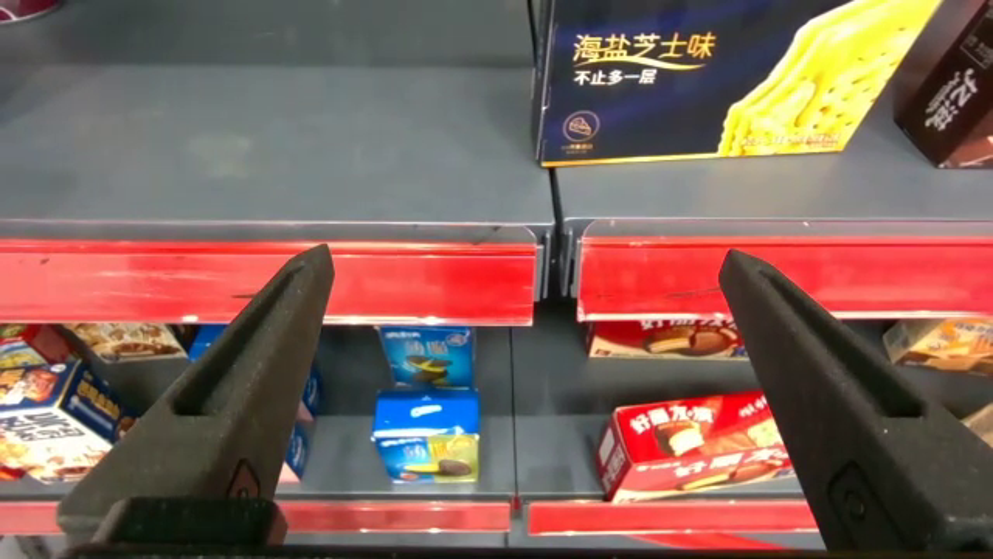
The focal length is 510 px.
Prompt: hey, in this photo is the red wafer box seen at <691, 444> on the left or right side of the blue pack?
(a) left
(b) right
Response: (b) right

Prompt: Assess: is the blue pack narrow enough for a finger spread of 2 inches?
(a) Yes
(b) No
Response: (b) No

